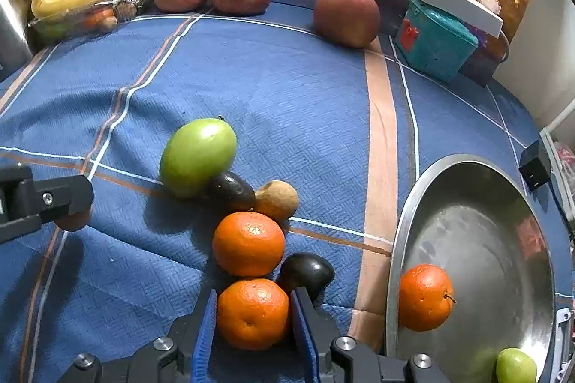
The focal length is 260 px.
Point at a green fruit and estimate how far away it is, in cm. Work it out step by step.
Pixel: (200, 150)
Edge pixels: (163, 182), (230, 126)
Apparent span = sqrt((230 - 163)^2 + (182 - 126)^2) = 87 px
True span: about 5.0 cm
Distance = focal length * true span / apparent span = 260 * 5.0 / 87 = 14.9 cm
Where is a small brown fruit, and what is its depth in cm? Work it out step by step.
Pixel: (276, 198)
Edge pixels: (257, 190), (296, 209)
Apparent span = sqrt((296 - 257)^2 + (209 - 190)^2) = 43 px
True span: about 2.4 cm
Distance = focal length * true span / apparent span = 260 * 2.4 / 43 = 14.5 cm
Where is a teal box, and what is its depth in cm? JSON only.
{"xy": [436, 43], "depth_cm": 18.5}
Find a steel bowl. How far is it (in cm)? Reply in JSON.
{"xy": [467, 219], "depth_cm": 16.7}
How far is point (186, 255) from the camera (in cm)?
15.0
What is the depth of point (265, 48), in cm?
21.3
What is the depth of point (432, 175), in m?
0.140
